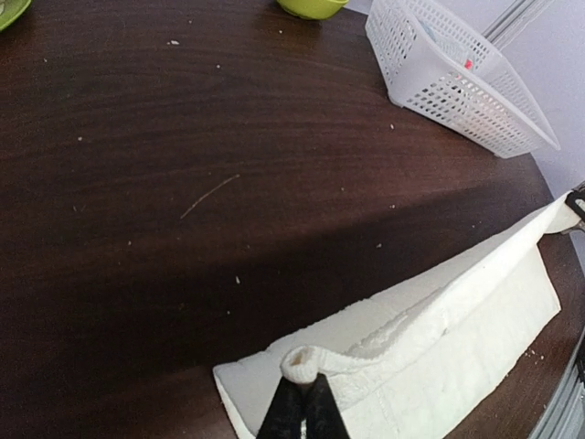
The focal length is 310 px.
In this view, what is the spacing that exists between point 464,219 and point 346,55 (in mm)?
256

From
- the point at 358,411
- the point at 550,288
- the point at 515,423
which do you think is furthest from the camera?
the point at 550,288

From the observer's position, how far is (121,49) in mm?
218

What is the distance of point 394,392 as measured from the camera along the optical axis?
19.7 centimetres

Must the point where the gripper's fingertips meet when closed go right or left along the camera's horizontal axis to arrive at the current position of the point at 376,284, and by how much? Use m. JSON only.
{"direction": "right", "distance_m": 0.058}

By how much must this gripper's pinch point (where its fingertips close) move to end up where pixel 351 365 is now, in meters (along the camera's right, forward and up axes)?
(0.016, 0.000, 0.008)

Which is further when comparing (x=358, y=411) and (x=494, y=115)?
(x=494, y=115)

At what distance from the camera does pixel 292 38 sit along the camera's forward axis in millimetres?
326

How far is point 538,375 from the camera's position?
0.938 ft

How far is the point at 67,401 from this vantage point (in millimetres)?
115

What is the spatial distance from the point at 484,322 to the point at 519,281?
120 mm

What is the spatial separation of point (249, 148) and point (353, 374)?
7.28 inches

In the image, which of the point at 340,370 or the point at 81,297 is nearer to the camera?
the point at 340,370

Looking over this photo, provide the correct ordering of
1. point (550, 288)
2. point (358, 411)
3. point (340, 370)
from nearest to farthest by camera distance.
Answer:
1. point (340, 370)
2. point (358, 411)
3. point (550, 288)

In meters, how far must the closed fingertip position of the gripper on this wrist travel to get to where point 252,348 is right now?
0.088

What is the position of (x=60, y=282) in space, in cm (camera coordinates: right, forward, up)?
(-13.8, 13.9, -3.1)

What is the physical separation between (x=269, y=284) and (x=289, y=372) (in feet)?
0.368

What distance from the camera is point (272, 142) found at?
0.801 ft

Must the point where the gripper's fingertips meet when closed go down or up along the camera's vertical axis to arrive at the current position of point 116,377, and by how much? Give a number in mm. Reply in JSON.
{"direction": "down", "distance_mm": 28}

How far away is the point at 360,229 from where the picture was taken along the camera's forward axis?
0.246 meters

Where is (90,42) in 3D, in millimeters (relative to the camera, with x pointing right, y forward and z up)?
(-197, 207, 175)

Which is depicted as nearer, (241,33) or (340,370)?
(340,370)

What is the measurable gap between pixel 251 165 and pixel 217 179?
1.20 inches

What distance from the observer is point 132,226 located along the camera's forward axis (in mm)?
171

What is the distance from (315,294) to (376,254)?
6.7 centimetres

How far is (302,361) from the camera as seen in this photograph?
3.39 inches

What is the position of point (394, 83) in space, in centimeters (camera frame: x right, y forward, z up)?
(11.4, 33.3, 17.5)
